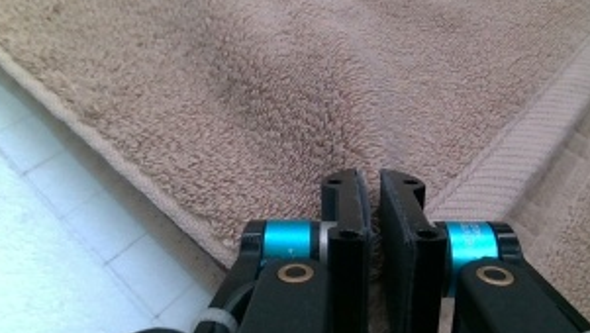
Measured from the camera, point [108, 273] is 128 mm away.
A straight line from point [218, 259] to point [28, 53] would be 121 mm long.
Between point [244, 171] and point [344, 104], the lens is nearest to point [244, 171].
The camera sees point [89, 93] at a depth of 158 mm.
